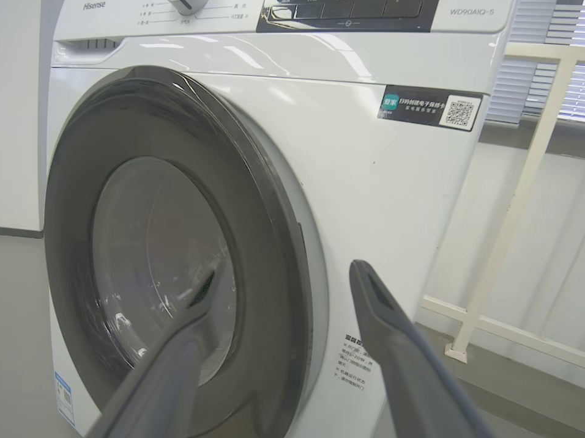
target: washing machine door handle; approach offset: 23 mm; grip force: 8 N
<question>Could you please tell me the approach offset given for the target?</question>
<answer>23 mm</answer>
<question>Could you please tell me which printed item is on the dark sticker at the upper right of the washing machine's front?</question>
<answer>A QR code.</answer>
<question>Estimate depth: the point seen at 526,181. In inches, please.</question>
<answer>31.7 inches</answer>
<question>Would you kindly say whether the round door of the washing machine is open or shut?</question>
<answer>The round door appears to be shut.</answer>
<question>What's the range from the camera to the surface at 260,89? In inches, please.</question>
<answer>10.8 inches</answer>
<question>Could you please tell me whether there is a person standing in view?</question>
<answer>No, there isn't.</answer>
<question>Now find how far the surface at 279,283 is from the surface at 260,89. In inches, please.</question>
<answer>6.9 inches</answer>
